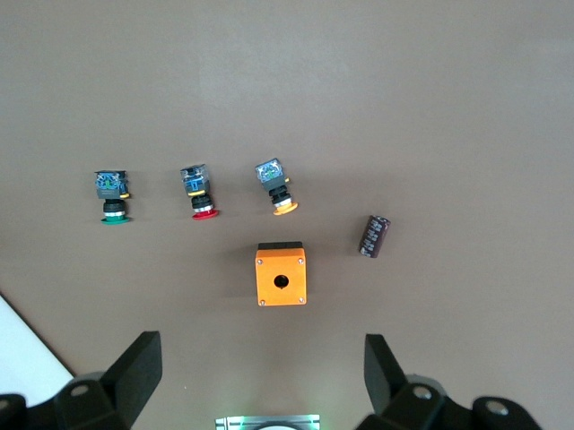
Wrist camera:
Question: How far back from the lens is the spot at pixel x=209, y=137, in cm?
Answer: About 51.0 centimetres from the camera.

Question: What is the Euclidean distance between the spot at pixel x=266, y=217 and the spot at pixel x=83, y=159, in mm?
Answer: About 287 millimetres.

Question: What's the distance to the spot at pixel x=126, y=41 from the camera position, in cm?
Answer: It's roughly 47.1 centimetres from the lens.

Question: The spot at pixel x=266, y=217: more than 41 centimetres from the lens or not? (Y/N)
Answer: Y

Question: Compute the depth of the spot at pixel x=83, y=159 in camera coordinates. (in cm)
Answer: Somewhere near 51.4 centimetres.

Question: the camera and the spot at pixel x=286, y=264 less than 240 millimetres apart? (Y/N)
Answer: N

